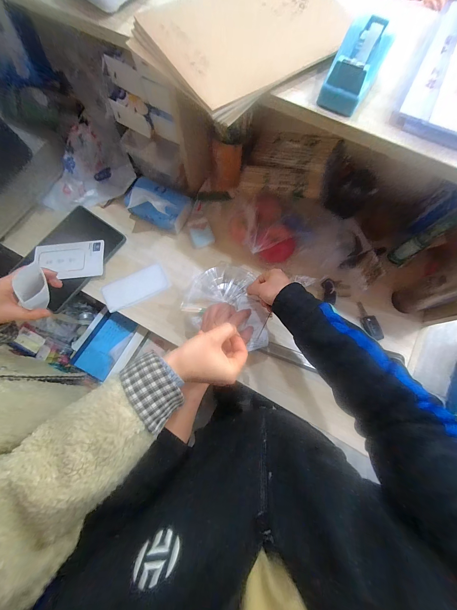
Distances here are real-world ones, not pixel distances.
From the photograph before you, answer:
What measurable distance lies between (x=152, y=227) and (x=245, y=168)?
28.8cm

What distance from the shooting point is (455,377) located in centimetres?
125.0

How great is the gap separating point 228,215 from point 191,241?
0.118 metres

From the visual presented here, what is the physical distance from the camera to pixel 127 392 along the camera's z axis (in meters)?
0.274

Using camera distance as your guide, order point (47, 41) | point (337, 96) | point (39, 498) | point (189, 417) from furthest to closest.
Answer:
point (47, 41)
point (189, 417)
point (337, 96)
point (39, 498)

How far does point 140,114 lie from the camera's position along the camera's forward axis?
0.517 m

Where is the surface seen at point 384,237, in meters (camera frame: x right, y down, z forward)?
(0.382, -0.166, 0.565)

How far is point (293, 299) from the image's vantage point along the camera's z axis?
0.372 metres

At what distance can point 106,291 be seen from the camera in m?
0.571

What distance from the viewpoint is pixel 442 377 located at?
1.277m

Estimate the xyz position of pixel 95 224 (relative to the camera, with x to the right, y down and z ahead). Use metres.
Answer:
(-0.359, -0.216, 0.622)

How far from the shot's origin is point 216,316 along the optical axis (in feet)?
1.480

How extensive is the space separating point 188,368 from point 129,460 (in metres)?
0.122

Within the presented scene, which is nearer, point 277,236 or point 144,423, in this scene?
point 144,423

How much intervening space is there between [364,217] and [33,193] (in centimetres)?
85.4

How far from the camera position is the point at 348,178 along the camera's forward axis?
21.57 inches

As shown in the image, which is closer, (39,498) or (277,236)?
(39,498)

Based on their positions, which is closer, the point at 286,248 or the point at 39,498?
the point at 39,498

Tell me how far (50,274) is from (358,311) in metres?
0.671

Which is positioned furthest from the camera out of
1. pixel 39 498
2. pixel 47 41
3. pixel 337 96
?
pixel 47 41

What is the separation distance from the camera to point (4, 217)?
1.940 feet

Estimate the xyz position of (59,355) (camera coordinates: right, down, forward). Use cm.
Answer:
(-44.7, 13.4, 60.9)

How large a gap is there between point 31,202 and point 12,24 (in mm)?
342
